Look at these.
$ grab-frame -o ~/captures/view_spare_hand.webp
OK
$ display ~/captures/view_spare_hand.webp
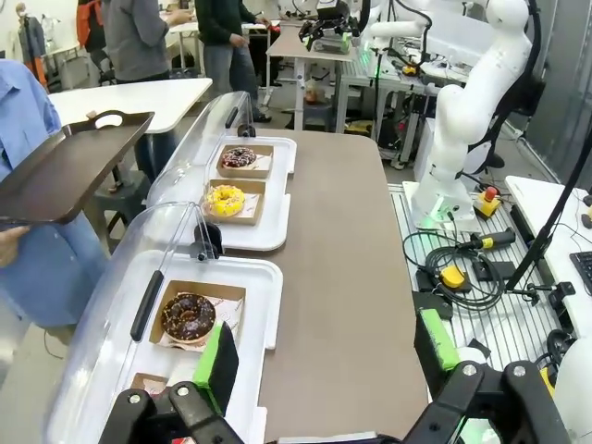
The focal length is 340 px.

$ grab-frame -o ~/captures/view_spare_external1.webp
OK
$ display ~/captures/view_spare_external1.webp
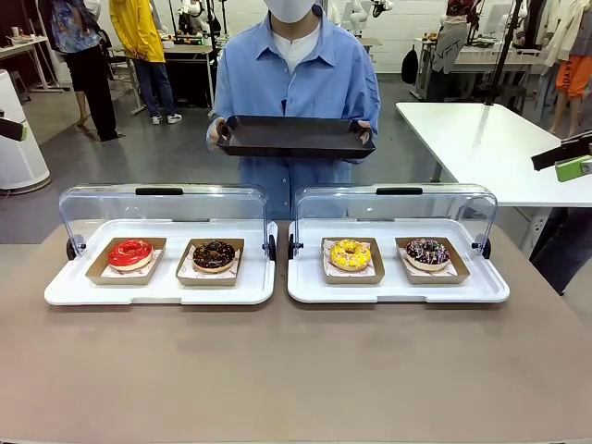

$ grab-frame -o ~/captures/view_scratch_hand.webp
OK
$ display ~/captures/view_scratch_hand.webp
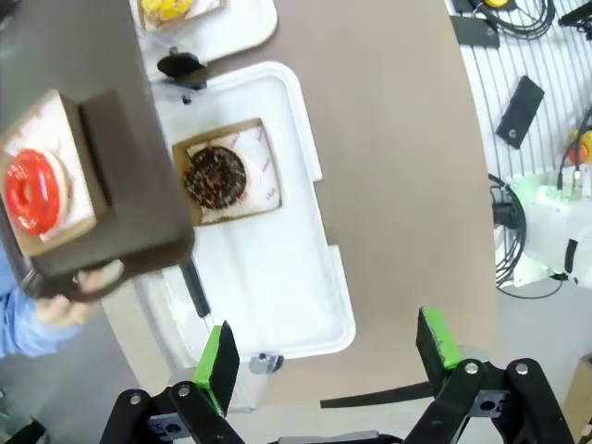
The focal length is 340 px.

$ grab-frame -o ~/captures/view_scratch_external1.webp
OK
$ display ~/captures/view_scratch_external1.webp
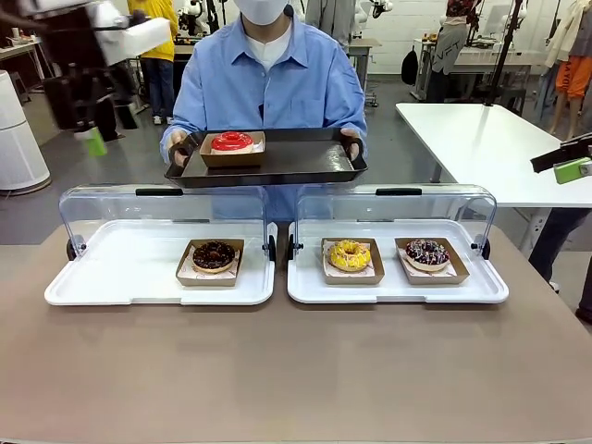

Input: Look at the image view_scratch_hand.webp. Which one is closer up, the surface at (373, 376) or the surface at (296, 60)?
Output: The surface at (296, 60).
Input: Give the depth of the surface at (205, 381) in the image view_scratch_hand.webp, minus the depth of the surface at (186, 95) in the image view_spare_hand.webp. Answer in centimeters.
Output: -132 cm.
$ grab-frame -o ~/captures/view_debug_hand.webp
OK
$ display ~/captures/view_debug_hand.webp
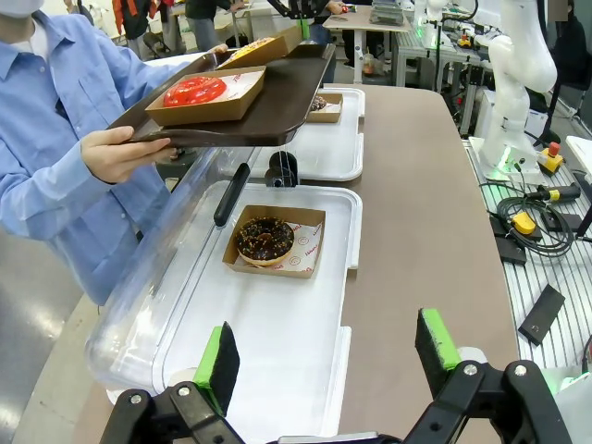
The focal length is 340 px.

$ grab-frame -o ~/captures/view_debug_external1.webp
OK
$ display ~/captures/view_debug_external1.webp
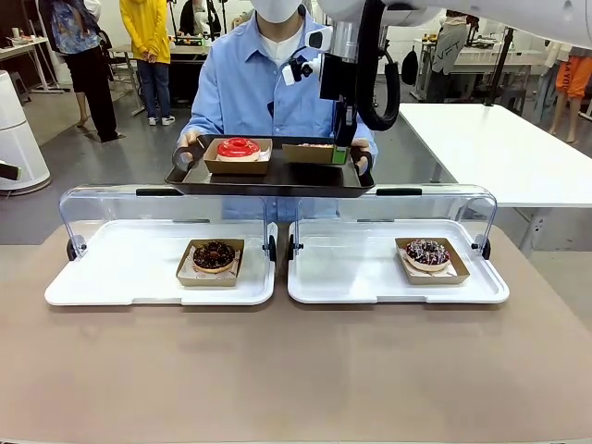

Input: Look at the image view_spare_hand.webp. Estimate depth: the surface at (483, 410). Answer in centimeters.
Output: 8 cm.
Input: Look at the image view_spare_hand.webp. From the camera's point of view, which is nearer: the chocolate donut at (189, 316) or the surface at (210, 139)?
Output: The chocolate donut at (189, 316).
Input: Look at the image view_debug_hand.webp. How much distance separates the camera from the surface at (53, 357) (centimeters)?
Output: 126 cm.
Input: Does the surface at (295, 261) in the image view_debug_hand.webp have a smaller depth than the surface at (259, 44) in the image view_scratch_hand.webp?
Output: Nope.
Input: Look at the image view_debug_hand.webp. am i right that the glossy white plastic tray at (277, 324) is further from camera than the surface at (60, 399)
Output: Nope.
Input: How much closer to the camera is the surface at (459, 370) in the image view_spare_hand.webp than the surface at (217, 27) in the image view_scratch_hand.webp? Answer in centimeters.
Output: 33 cm.
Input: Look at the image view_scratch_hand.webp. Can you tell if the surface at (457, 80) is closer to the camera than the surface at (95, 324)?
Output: Yep.
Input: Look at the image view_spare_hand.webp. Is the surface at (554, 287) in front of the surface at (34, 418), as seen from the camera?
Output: Yep.
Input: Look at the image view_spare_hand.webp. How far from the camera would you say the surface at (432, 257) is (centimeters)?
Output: 88 cm.
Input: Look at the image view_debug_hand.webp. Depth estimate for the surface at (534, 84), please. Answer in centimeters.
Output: 66 cm.
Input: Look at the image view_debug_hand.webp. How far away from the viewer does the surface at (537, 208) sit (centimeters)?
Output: 77 cm.
